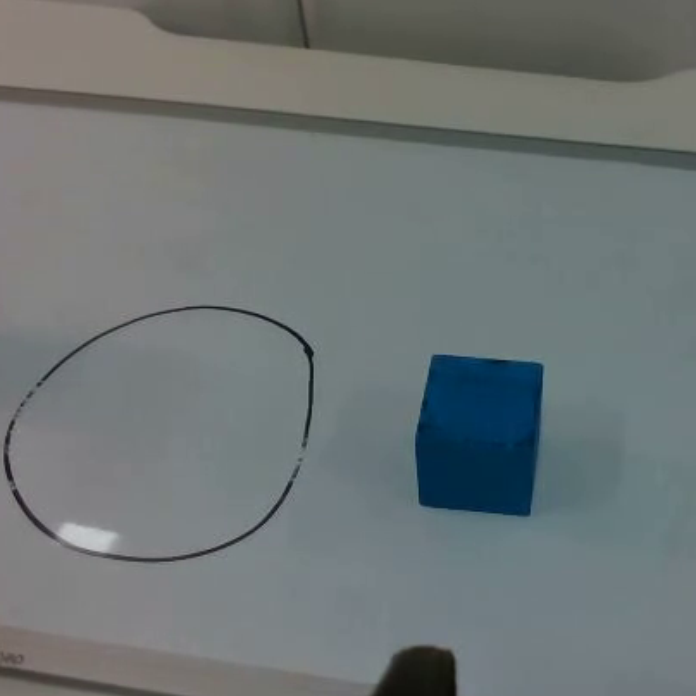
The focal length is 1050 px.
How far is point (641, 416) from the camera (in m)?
0.509
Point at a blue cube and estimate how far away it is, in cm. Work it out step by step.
Position in the image: (478, 433)
Edges: (471, 511), (483, 358)
Size in pixels = sqrt((483 - 471)^2 + (511 - 358)^2) = 153 px
True size ≈ 6.9 cm
Depth = focal length * true size / size in pixels = 1050 * 6.9 / 153 = 47.4 cm
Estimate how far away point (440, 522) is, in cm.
46.8
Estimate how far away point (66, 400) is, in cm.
51.8
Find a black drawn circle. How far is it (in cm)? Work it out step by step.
Position in the image: (309, 355)
Edges: (6, 434), (309, 434)
Size in pixels = 309 - 6 = 303 px
True size ≈ 14.3 cm
Depth = focal length * true size / size in pixels = 1050 * 14.3 / 303 = 49.6 cm
